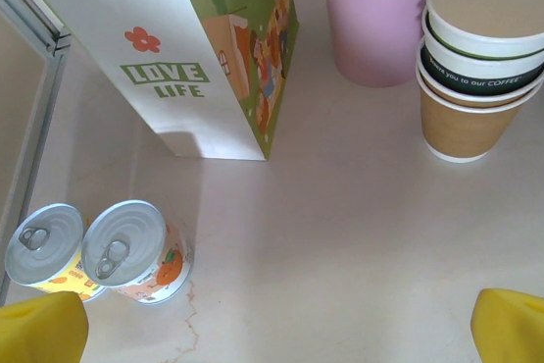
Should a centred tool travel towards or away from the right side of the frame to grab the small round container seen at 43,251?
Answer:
away from
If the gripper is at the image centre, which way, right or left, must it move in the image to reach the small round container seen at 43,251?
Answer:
left
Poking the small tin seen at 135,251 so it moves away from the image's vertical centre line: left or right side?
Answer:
right
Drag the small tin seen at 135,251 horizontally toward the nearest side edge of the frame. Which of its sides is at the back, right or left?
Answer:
right
